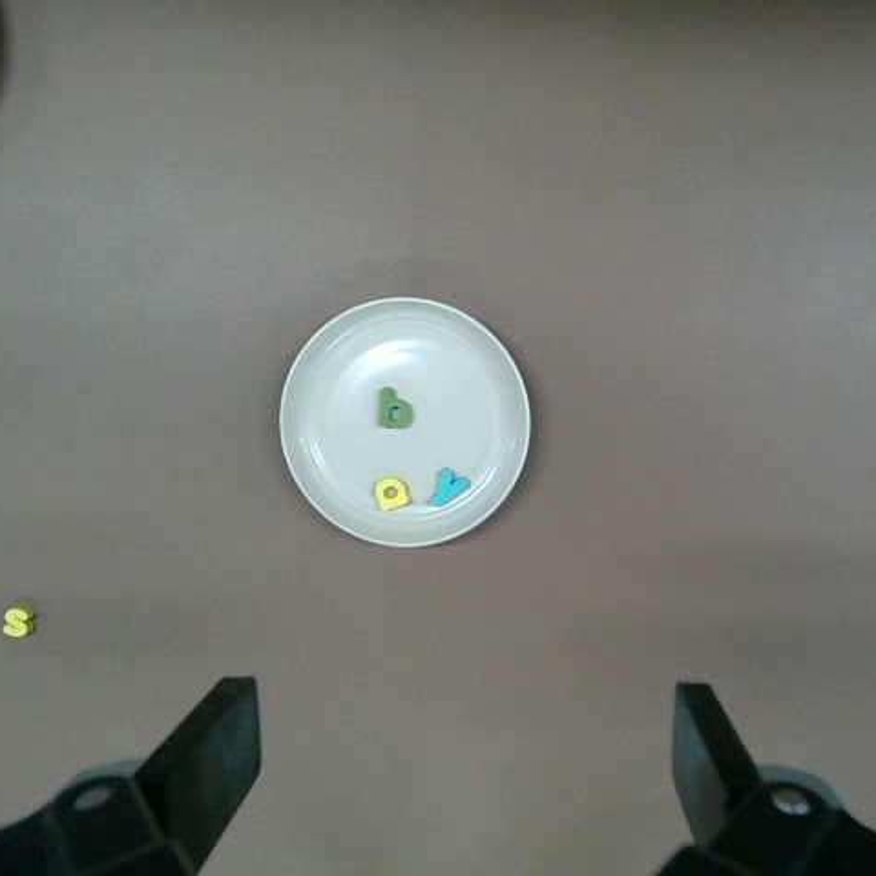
horizontal and vertical TCP correction for the beige plate seen at 334,387 (cm; positive means right and down) = (-13.5, -5.5)
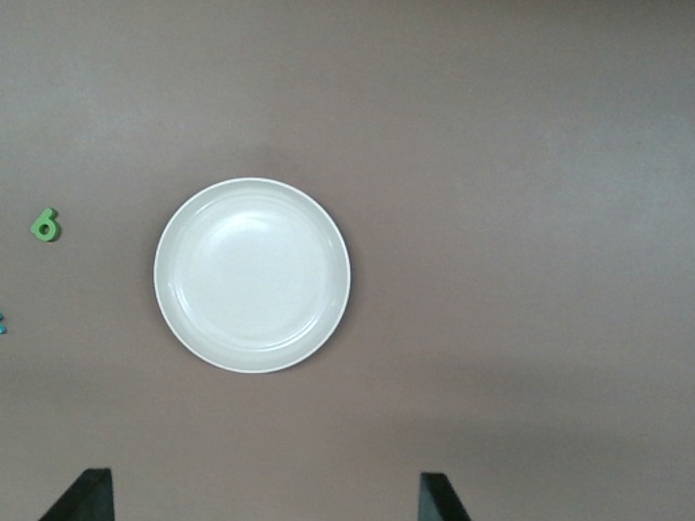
horizontal and vertical TCP correction for the beige plate seen at 252,275 (cm; positive means right and down) = (-4.0, -3.5)
